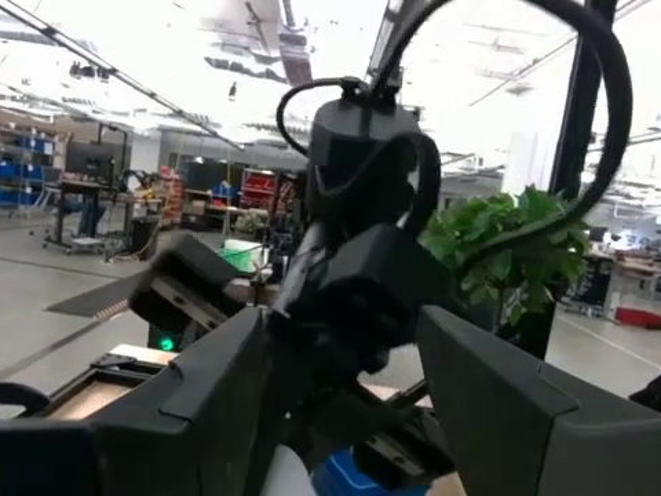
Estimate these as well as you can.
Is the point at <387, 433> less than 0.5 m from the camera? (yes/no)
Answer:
yes
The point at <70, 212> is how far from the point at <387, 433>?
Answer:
6.05 m
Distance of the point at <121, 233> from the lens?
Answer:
5.40 m
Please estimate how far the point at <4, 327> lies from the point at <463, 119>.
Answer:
4.67 m
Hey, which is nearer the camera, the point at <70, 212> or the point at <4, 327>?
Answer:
the point at <4, 327>
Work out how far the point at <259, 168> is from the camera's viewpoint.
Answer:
5.48 m
